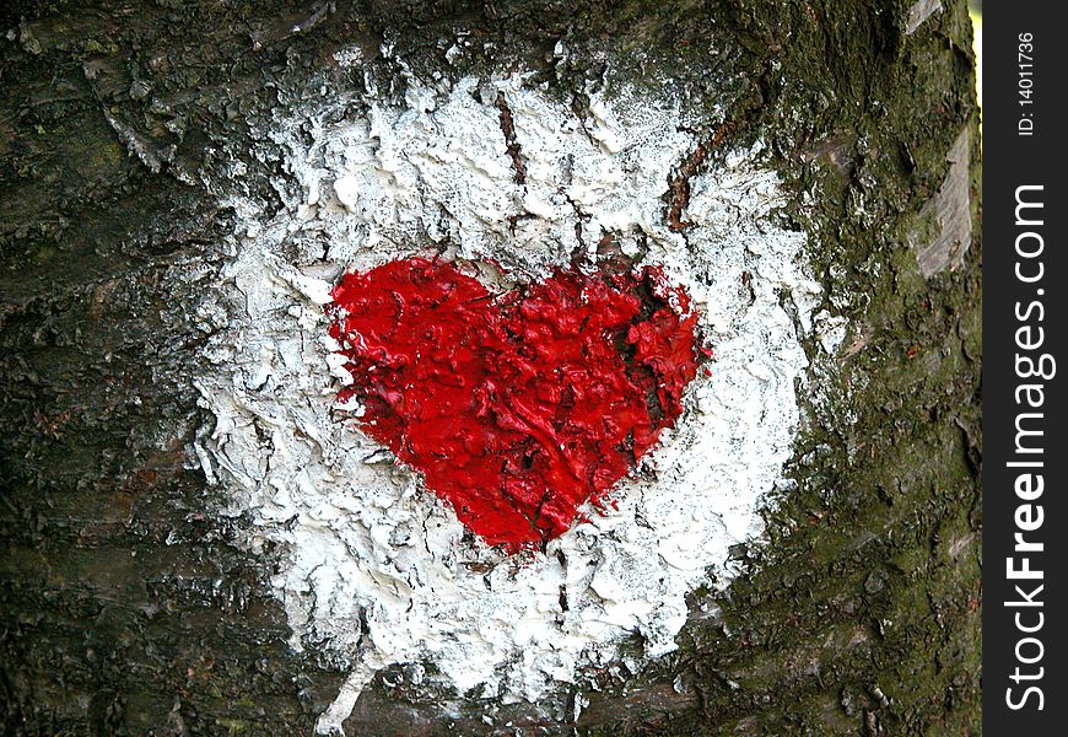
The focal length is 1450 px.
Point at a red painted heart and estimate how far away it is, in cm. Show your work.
Position in the image: (516, 383)
Opposite edges: (346, 365), (678, 398)
Size in the image = √((678 - 346)² + (398 - 365)²) = 334 px
True size ≈ 8.0 cm
Depth = focal length · true size / size in the image = 1450 · 8.0 / 334 = 34.7 cm
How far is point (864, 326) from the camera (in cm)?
36.8
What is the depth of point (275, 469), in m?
0.35
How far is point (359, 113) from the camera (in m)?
0.34
